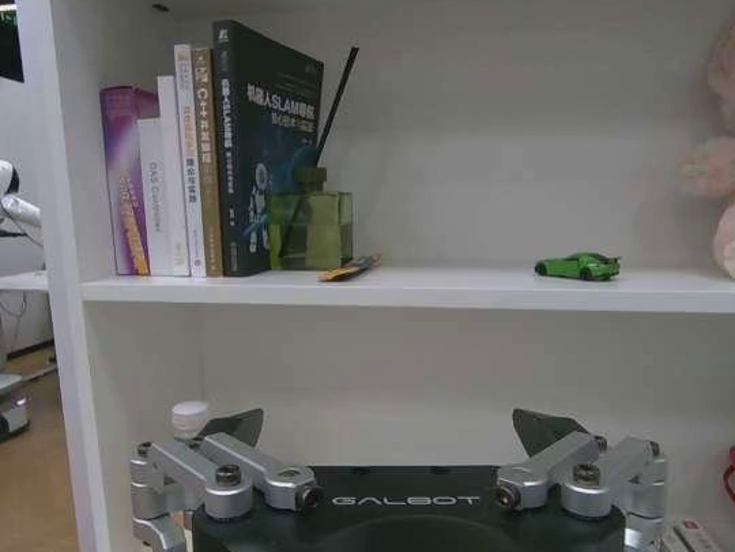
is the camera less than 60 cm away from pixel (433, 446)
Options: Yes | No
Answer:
No
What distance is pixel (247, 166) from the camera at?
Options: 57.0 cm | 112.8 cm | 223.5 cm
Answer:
57.0 cm
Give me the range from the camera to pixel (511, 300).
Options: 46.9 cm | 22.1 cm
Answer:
46.9 cm
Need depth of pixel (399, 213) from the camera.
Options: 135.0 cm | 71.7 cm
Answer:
71.7 cm
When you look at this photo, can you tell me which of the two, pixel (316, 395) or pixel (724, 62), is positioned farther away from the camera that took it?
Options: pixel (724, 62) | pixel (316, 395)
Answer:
pixel (316, 395)
